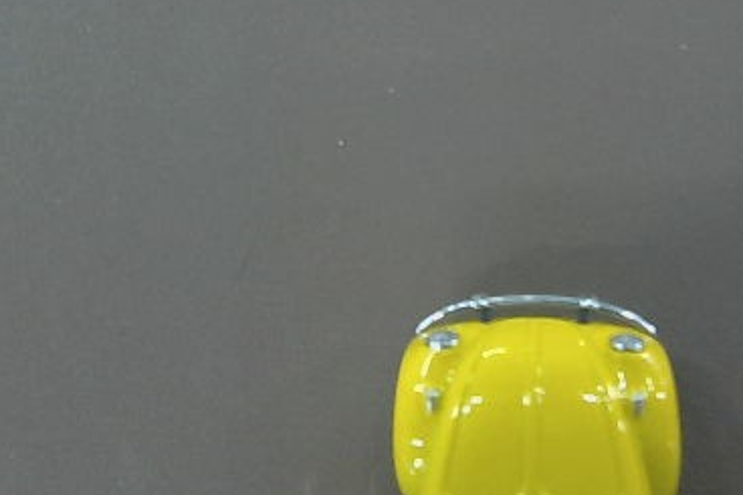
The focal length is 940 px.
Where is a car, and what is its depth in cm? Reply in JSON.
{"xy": [534, 473], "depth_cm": 13.3}
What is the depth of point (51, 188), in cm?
19.6
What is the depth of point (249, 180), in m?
0.196
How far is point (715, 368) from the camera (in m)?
0.184
